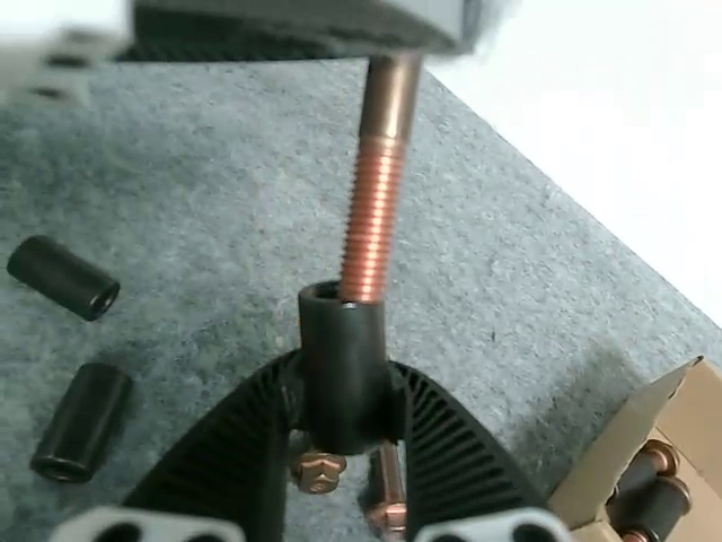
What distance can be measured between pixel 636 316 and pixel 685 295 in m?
0.09

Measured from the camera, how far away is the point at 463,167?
0.39 m

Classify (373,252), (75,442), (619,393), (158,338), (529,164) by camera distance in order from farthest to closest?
(529,164), (619,393), (158,338), (75,442), (373,252)

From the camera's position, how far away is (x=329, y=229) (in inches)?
11.10

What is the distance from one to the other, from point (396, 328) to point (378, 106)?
0.17 meters

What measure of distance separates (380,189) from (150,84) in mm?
241

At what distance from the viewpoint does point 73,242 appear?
0.21 meters

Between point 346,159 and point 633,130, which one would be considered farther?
point 633,130

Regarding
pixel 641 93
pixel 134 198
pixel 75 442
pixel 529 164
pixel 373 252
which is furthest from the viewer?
pixel 529 164

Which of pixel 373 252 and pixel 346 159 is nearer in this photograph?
pixel 373 252

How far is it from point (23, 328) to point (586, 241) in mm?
374

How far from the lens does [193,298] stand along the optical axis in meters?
0.22

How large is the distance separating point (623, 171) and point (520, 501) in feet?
1.32

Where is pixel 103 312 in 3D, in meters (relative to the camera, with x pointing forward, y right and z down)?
(0.193, -0.103, 0.016)

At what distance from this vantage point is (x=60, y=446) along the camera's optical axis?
0.15 metres

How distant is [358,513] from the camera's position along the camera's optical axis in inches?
7.46

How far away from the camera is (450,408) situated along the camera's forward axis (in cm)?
10.6

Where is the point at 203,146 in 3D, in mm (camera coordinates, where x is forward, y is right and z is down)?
(278, -93, -68)

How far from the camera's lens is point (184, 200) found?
24.8cm

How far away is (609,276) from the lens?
1.279 feet

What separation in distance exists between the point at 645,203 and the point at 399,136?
0.38 metres

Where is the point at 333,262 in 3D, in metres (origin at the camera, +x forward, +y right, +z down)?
(0.267, -0.022, -0.005)
